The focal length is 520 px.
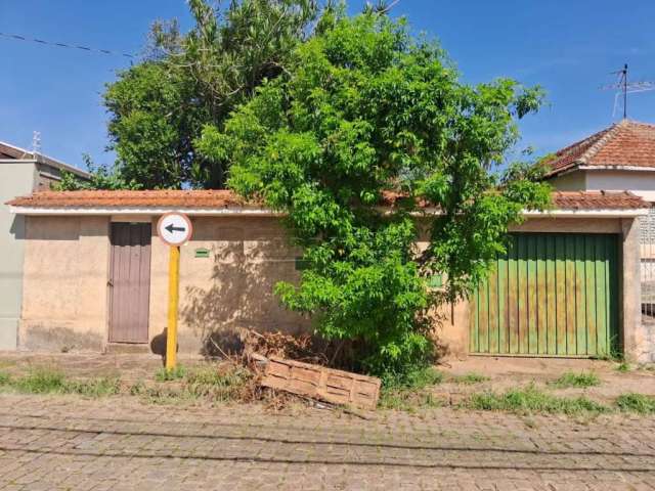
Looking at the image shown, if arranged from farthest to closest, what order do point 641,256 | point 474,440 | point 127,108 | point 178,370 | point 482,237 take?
point 127,108 → point 641,256 → point 178,370 → point 482,237 → point 474,440

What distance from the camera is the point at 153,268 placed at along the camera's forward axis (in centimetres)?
866

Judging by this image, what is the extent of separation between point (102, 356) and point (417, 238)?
5.49 m

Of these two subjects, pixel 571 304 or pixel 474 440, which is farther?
pixel 571 304

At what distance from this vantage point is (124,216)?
28.6ft

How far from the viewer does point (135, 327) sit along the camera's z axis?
877 cm

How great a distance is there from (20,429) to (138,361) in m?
2.98

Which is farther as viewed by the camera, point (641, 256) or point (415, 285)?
point (641, 256)

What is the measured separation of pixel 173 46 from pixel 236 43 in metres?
6.67

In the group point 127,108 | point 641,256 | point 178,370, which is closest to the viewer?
point 178,370

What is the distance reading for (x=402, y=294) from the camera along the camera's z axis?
18.9ft

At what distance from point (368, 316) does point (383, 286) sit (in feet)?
1.76

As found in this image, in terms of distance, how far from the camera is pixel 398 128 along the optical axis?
5836 millimetres

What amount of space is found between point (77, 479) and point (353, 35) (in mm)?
5226

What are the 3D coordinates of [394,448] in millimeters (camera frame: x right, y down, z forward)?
(620, 1879, 4820)

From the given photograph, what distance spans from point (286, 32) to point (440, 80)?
887 centimetres

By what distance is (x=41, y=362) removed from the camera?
803 cm

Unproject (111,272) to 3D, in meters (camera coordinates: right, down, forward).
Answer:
(-3.67, 0.46, 8.84)

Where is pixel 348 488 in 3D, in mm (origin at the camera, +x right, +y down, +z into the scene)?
(160, 1852, 3971)

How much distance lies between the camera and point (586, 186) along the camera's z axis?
11469 millimetres

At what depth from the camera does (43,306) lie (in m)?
8.87

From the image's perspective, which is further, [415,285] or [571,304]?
[571,304]

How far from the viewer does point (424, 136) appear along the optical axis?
5.89 m
